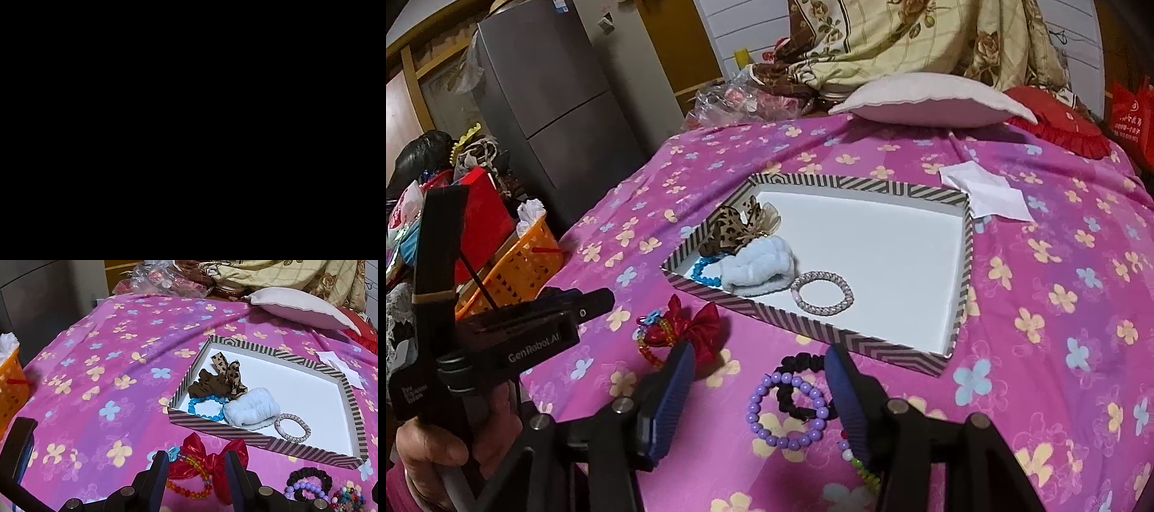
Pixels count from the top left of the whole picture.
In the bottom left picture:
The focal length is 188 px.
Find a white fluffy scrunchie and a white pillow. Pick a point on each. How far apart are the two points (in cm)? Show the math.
White fluffy scrunchie: at (251, 410), depth ≈ 26.0 cm
White pillow: at (298, 306), depth ≈ 45.2 cm
Gap across the image ≈ 38.7 cm
Depth gap = 45.2 - 26.0 = 19.2 cm
Distance = sqrt(gap across the image^2 + depth gap^2) = sqrt(38.7^2 + 19.2^2) = 43.2 cm
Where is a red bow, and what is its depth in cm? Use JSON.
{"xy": [213, 462], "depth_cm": 22.3}
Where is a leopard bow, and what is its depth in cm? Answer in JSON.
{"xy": [230, 377], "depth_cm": 26.7}
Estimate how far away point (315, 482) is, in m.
0.218
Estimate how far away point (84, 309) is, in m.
1.289
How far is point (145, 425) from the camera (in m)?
0.280
